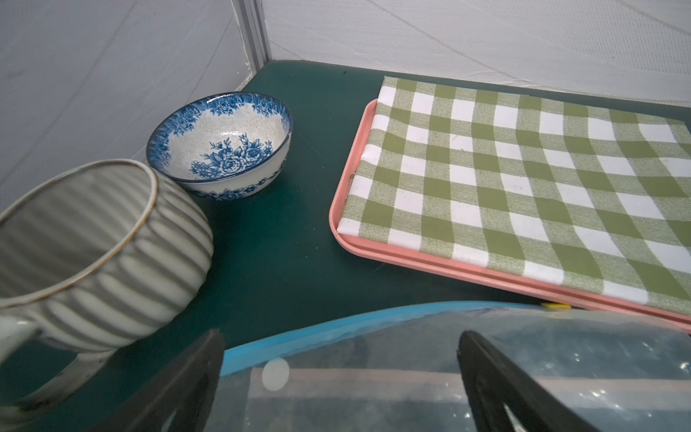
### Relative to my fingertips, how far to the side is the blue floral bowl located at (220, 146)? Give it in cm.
Just about 12.5 cm left.

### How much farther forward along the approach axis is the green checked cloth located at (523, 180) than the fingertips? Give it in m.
About 0.142 m, forward only.

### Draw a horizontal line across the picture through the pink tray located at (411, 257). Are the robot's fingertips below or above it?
The robot's fingertips appear below the pink tray located at (411, 257) in the picture.

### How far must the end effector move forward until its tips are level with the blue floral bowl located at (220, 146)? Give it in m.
Something like 0.188 m.

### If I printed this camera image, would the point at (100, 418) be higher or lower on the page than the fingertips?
In the camera image, the point at (100, 418) appears lower than the fingertips.

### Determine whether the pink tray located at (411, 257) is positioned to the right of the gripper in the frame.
Yes

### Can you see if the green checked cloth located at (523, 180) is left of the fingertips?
No

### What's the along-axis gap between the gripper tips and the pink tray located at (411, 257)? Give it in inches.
Approx. 3.1 in.

